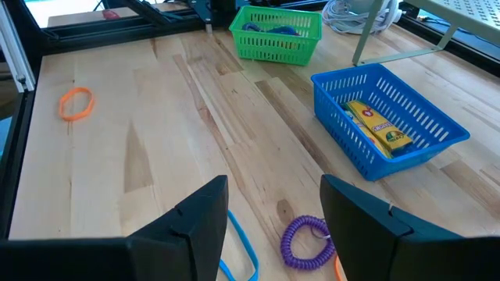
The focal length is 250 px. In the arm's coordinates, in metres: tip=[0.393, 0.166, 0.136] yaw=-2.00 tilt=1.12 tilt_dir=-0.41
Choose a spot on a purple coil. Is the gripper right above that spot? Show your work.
Purple coil: at (301, 264)
Spot straight below the gripper: (274, 279)
Offset right in the picture ≈ 0.024 m
Offset up in the picture ≈ 0.010 m
Picture right, in the arm's axes = (cos(yaw), sin(yaw)) = (cos(-2.00), sin(-2.00)) = (-0.416, -0.909)
Picture up, in the arm's axes = (-sin(yaw), cos(yaw)) = (0.909, -0.416)
Move = offset right × picture right + offset up × picture up = 0.024 × (-0.416, -0.909) + 0.010 × (0.909, -0.416) = (-0.001, -0.026) m
Target = tip + move = (0.393, 0.166) + (-0.001, -0.026) = (0.392, 0.140) m
Length of the move = √((-0.001)² + (-0.026)²) = 0.026 m
Lined up (within 0.02 m)? 0.026 ≥ 0.02, so no
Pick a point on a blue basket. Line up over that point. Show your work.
Blue basket: at (367, 83)
Spot straight below the gripper: (274, 279)
Offset right in the picture ≈ 0.146 m
Offset up in the picture ≈ 0.250 m
Picture right, in the arm's axes = (cos(yaw), sin(yaw)) = (cos(-2.00), sin(-2.00)) = (-0.416, -0.909)
Picture up, in the arm's axes = (-sin(yaw), cos(yaw)) = (0.909, -0.416)
Move = offset right × picture right + offset up × picture up = 0.146 × (-0.416, -0.909) + 0.250 × (0.909, -0.416) = (0.167, -0.237) m
Target = tip + move = (0.393, 0.166) + (0.167, -0.237) = (0.560, -0.071) m
Length of the move = √(0.167² + (-0.237)²) = 0.290 m
Lined up before moving (within 0.02 m)? 0.290 ≥ 0.02, so no
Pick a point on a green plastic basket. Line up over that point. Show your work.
Green plastic basket: at (289, 49)
Spot straight below the gripper: (274, 279)
Offset right in the picture ≈ 0.042 m
Offset up in the picture ≈ 0.346 m
Picture right, in the arm's axes = (cos(yaw), sin(yaw)) = (cos(-2.00), sin(-2.00)) = (-0.416, -0.909)
Picture up, in the arm's axes = (-sin(yaw), cos(yaw)) = (0.909, -0.416)
Move = offset right × picture right + offset up × picture up = 0.042 × (-0.416, -0.909) + 0.346 × (0.909, -0.416) = (0.297, -0.182) m
Target = tip + move = (0.393, 0.166) + (0.297, -0.182) = (0.690, -0.016) m
Length of the move = √(0.297² + (-0.182)²) = 0.348 m
Lined up before moving (within 0.02 m)? 0.348 ≥ 0.02, so no
